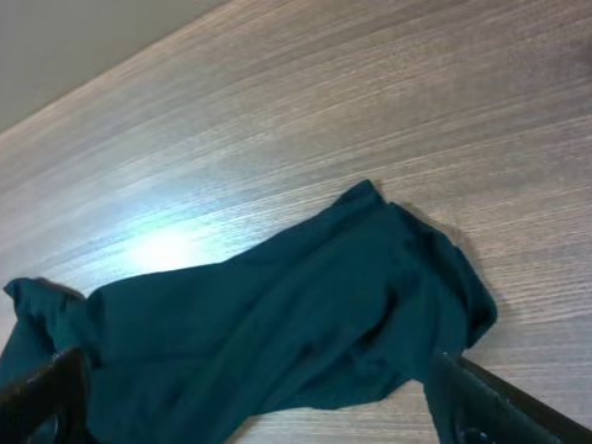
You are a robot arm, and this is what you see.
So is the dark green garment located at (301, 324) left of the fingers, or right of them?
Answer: Right
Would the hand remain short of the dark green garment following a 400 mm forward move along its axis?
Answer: No
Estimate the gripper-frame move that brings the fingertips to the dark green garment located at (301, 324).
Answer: Right by 29 mm, down by 155 mm and forward by 207 mm
